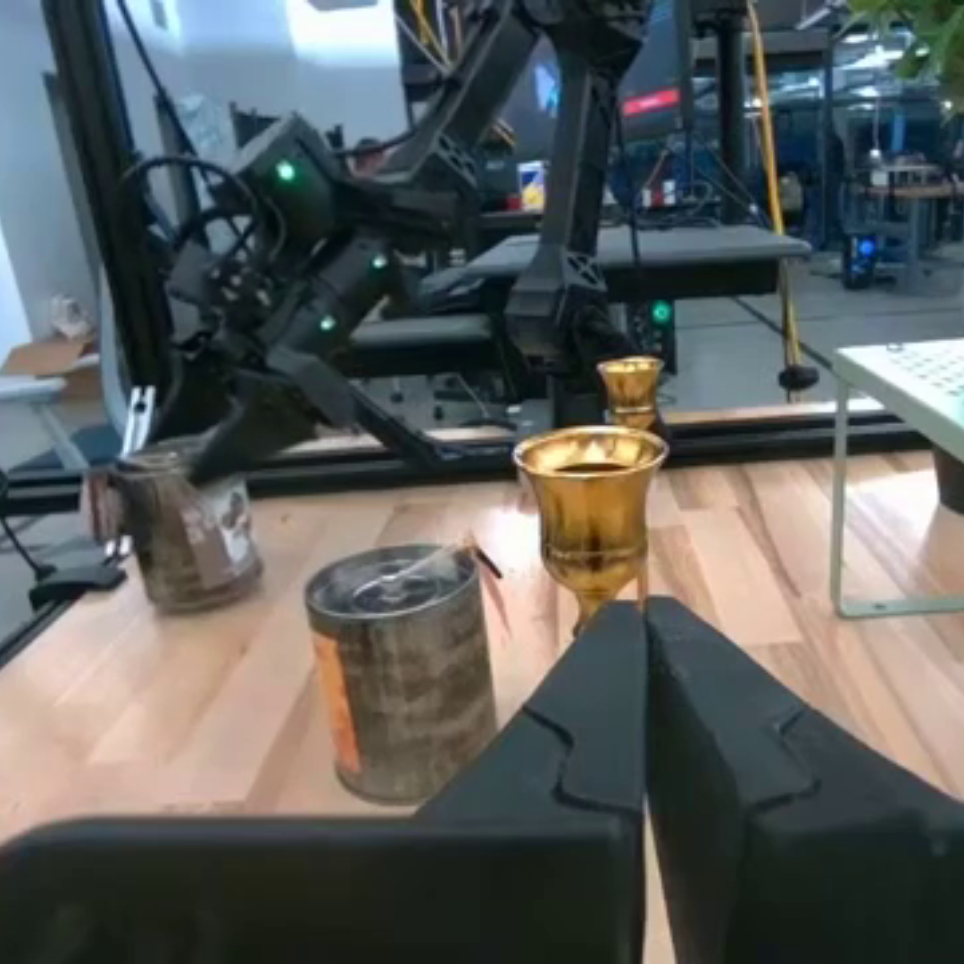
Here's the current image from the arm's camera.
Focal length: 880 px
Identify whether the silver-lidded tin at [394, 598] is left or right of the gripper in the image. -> Left
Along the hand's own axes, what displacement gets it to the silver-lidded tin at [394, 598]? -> Left by 0.078 m, down by 0.109 m, forward by 0.217 m
